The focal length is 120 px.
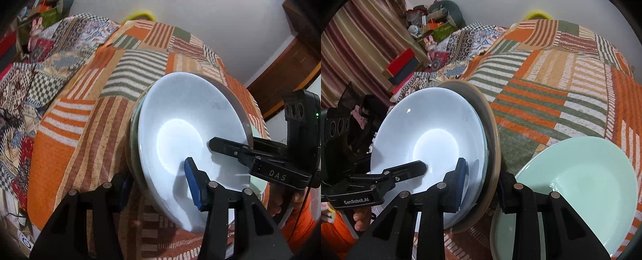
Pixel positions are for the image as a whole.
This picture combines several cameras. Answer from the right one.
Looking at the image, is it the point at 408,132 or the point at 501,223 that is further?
the point at 408,132

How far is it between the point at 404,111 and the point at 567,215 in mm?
188

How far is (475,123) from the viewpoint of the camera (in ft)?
0.338

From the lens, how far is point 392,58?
106.1cm

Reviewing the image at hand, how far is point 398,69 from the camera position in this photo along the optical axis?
711 mm

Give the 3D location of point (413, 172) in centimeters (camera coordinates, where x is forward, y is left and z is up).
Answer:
(12.6, 7.5, -4.6)

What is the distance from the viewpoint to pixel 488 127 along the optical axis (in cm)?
9.9

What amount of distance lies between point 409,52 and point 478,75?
0.880 m

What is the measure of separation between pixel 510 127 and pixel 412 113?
0.137m

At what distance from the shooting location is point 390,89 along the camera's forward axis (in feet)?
2.710

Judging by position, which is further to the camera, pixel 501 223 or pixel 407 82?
pixel 407 82

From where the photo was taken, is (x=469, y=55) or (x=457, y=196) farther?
(x=469, y=55)

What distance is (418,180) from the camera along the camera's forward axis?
0.136 m

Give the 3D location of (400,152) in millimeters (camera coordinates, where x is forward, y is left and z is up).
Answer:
(146, 108, -27)

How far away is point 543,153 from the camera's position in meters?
0.113

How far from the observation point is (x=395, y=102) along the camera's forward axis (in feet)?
2.133

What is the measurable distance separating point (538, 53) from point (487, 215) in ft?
1.146

